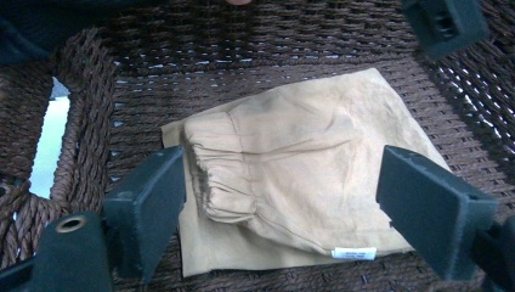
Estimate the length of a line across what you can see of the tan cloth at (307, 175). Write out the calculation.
Real size ≈ 15.5 cm
Opposite edges: (294, 84), (321, 261)
Size in pixels = √((321 - 294)² + (261 - 84)²) = 179 px
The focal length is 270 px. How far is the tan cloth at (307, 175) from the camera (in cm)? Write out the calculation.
Depth = focal length · real size / size in pixels = 270 · 15.5 / 179 = 23.4 cm
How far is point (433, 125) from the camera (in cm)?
27.2
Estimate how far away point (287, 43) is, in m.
0.288
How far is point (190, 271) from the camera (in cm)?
17.4
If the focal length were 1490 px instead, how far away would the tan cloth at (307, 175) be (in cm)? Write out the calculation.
Depth = focal length · real size / size in pixels = 1490 · 15.5 / 179 = 129.0 cm
